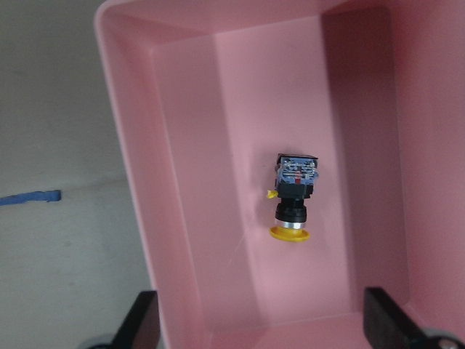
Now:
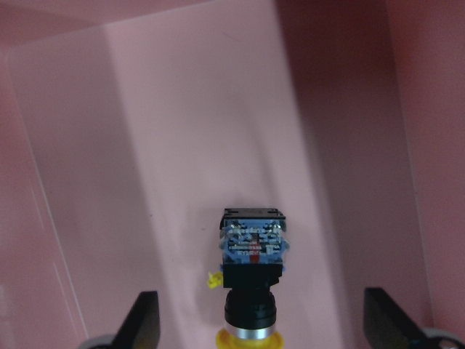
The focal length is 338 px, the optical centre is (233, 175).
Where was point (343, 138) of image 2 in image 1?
[356, 113]
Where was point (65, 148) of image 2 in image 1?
[183, 110]
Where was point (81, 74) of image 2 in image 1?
[196, 64]
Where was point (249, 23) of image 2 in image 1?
[303, 37]
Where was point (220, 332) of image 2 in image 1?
[271, 227]
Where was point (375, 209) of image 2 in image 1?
[374, 160]
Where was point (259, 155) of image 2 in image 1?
[302, 121]
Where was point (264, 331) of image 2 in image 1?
[299, 224]
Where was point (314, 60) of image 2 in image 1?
[342, 63]
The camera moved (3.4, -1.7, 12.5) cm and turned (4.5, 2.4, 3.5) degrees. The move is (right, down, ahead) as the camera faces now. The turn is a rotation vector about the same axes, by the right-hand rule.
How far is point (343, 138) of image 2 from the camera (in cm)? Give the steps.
In image 1: (356, 113)
Lens distortion: small
With the camera's turn undone = (356, 113) rotated by (-4.5, -2.4, -3.5) degrees = (336, 134)
Parallax in x = 336 - 343 = -7 px, too small to triangulate
Depth by eye ≈ 20.1 cm
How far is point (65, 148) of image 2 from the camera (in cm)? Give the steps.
In image 1: (183, 110)
Lens distortion: small
With the camera's turn undone = (183, 110) rotated by (-4.5, -2.4, -3.5) degrees = (166, 140)
Parallax in x = 166 - 65 = 101 px
Pixels from centre = 166 - 233 = -67 px
Depth = (focal length · move right - pixels from centre · move ahead) / parallax = (338 · 3.4 - (-67) · 12.5) / 101 = (1149.2 - (-837.5)) / 101 = 1986.7 / 101 = 19.7 cm
